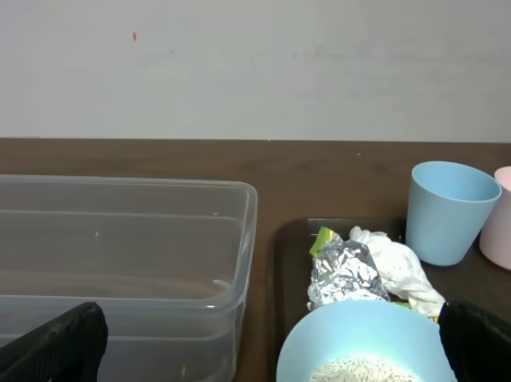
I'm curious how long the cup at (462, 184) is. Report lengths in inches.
Roughly 4.0 inches.
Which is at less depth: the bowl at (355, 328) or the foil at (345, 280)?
The bowl.
